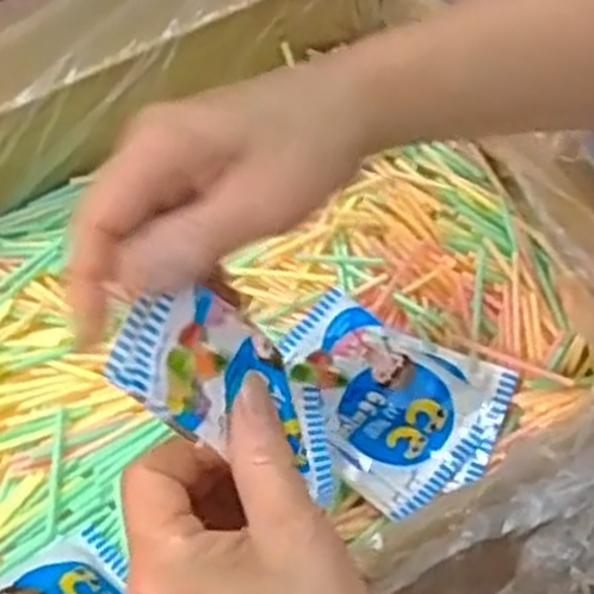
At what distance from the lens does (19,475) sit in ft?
1.517

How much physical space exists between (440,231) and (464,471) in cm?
12.6

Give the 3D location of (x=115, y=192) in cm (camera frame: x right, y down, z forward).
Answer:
(-6.0, -3.5, 31.5)

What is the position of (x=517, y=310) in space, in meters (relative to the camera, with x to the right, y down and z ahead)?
(0.110, 0.007, 0.463)

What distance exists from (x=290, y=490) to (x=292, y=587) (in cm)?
3.7

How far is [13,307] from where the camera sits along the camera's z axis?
0.503 metres

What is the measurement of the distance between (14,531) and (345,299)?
19.5cm

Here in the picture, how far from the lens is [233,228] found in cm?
31.8

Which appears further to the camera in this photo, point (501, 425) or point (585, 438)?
point (501, 425)

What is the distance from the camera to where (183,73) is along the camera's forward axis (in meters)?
0.493

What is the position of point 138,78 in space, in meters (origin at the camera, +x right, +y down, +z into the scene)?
(-0.080, -0.112, 0.482)

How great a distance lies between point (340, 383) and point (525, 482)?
11.9 cm

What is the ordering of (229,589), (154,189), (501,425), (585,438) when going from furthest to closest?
1. (501,425)
2. (585,438)
3. (154,189)
4. (229,589)

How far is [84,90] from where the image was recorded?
474mm

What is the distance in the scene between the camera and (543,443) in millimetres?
373

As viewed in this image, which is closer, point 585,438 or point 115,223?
point 115,223

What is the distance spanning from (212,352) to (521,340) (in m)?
0.194

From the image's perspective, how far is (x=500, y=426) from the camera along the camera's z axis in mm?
441

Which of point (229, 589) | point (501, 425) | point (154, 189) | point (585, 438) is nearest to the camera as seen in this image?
point (229, 589)

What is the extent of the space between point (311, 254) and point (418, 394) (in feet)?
0.318

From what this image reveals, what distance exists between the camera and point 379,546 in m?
0.362

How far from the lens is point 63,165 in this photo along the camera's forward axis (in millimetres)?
515
